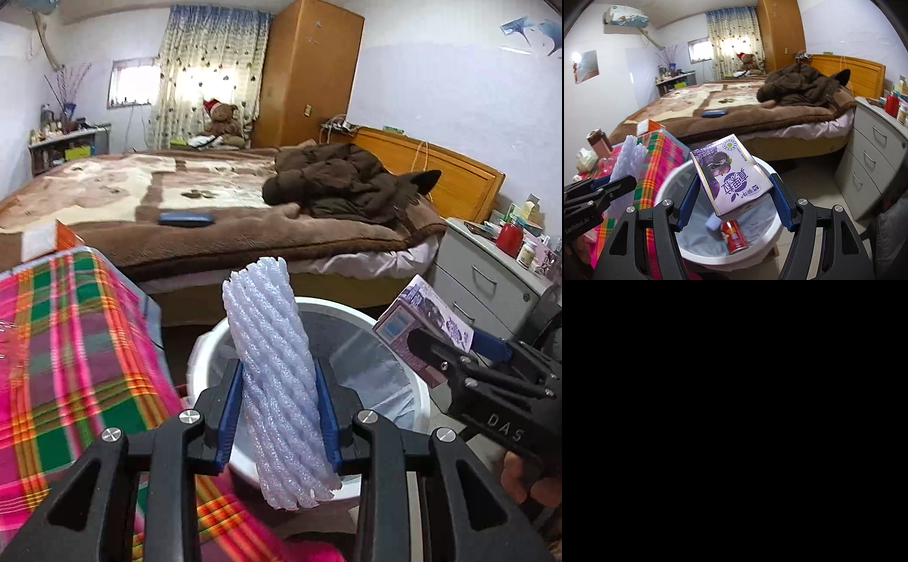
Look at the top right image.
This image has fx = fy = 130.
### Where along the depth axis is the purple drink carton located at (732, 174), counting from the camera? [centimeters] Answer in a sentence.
The z-distance from the camera to the purple drink carton located at (732, 174) is 10.8 cm.

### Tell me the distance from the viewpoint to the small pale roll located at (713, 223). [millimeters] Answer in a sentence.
The small pale roll located at (713, 223) appears at a camera distance of 270 mm.

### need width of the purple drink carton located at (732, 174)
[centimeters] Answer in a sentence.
In reality, the purple drink carton located at (732, 174) is 4.9 cm wide.

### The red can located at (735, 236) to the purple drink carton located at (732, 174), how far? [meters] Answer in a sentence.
From the red can located at (735, 236) to the purple drink carton located at (732, 174) it is 0.227 m.

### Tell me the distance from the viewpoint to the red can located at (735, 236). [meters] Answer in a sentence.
From where the picture was taken, the red can located at (735, 236) is about 0.246 m away.

